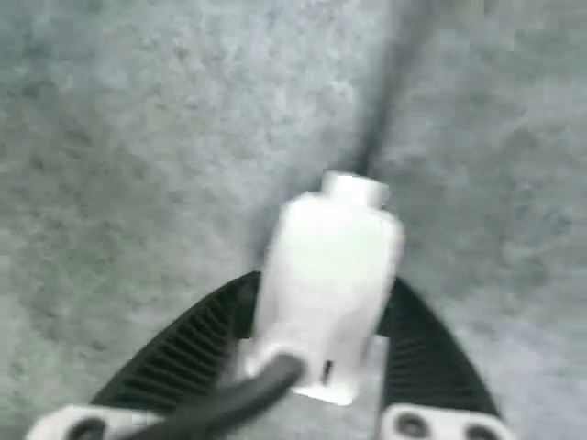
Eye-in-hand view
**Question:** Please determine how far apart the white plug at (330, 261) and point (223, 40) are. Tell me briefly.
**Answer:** ~6.1 cm

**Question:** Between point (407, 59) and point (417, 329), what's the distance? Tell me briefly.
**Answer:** Just about 6.6 cm.

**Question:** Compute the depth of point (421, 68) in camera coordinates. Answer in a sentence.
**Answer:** I'd say 10.2 cm.

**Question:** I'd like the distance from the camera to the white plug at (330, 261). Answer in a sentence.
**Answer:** I'd say 9.7 cm.

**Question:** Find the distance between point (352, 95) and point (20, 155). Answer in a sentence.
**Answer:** It's about 9.3 cm.

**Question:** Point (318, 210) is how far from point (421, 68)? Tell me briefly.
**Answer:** roughly 4.4 cm

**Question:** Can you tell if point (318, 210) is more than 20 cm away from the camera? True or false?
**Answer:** false

